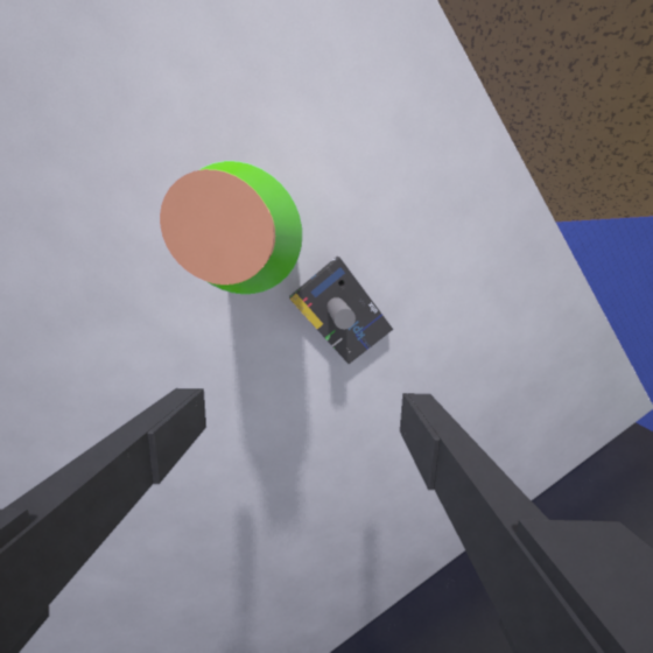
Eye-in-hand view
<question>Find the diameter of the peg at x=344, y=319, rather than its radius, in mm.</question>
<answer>About 14 mm.</answer>
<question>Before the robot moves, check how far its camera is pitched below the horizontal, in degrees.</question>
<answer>About 69 degrees.</answer>
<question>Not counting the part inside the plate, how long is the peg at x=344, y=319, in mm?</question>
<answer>About 31 mm.</answer>
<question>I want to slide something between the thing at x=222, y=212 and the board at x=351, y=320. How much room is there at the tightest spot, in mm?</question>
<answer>About 20 mm.</answer>
